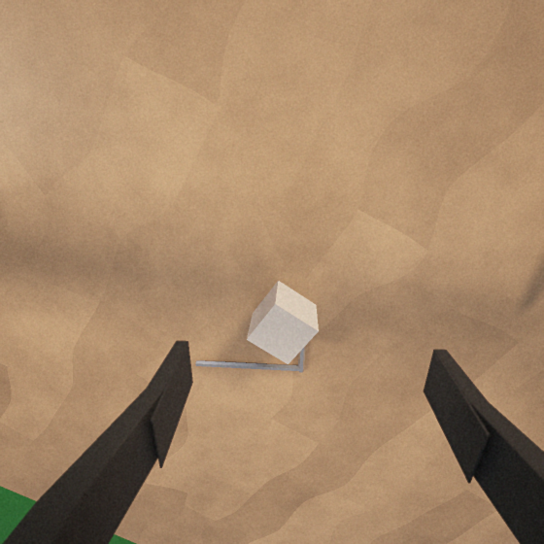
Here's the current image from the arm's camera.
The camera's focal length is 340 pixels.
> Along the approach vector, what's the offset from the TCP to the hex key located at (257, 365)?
0.105 metres
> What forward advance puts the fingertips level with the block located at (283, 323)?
0.075 metres
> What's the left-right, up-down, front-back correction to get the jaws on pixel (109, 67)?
0.110 metres left, then 0.114 metres up, then 0.111 metres forward
